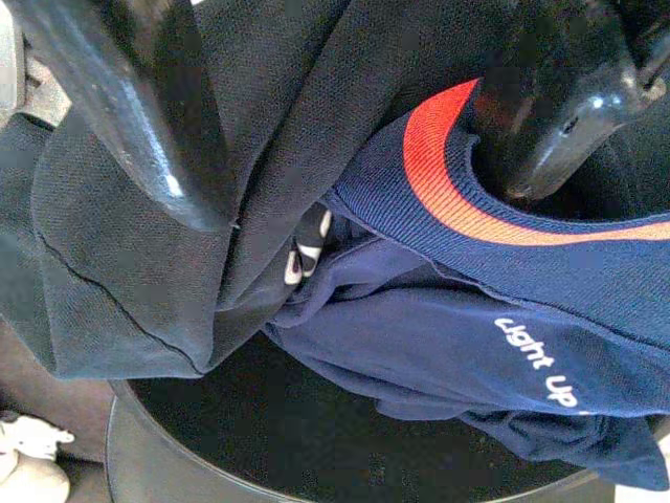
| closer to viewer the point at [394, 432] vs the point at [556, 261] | the point at [556, 261] |
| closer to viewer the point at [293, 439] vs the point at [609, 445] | the point at [609, 445] |
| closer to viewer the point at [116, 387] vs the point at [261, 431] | the point at [116, 387] |
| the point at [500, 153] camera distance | 8 cm |
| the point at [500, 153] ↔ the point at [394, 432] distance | 27 cm |
